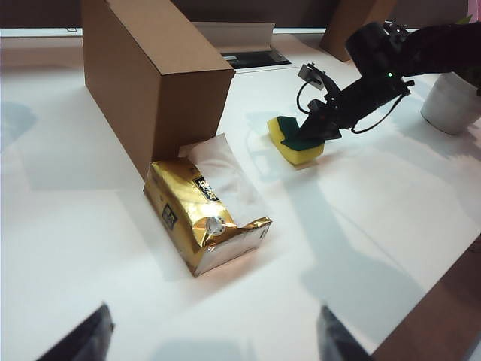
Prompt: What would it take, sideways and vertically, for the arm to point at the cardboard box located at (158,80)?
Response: left: 8.2 cm; up: 0.2 cm

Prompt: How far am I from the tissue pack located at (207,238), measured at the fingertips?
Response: approximately 27.0 cm

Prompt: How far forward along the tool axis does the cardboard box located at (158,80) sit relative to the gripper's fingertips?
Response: approximately 28.2 cm

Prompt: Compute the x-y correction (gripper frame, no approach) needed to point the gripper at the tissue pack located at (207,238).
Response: left: 3.5 cm; down: 15.0 cm

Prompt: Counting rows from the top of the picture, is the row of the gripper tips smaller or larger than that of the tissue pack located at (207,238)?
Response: larger

